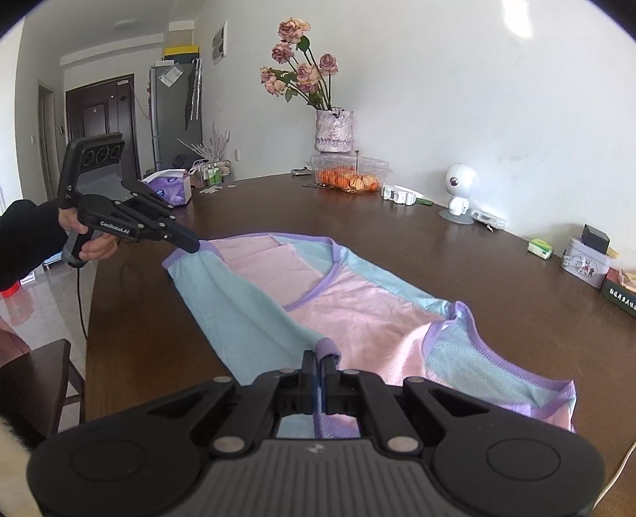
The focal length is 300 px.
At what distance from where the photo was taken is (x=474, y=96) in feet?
1.741

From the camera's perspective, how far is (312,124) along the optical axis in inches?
45.23

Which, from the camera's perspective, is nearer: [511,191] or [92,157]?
[92,157]

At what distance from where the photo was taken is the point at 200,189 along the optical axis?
0.871m

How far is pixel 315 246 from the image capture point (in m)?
0.455

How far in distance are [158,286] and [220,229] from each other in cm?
21.1

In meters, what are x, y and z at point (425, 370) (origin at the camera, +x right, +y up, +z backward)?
(0.092, -0.070, -0.234)

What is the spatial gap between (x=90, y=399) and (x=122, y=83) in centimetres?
515.9

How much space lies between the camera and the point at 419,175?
0.766 metres

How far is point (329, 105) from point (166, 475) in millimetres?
1013

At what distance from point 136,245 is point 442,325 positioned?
0.539m

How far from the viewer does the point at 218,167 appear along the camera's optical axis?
1.991 m

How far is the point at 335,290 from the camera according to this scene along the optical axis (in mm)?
347

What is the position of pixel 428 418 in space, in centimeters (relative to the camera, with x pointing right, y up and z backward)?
(2.9, -3.4, -6.8)

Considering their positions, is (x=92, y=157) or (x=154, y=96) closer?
(x=92, y=157)

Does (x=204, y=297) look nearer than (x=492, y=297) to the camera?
Yes

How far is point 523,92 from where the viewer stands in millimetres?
422
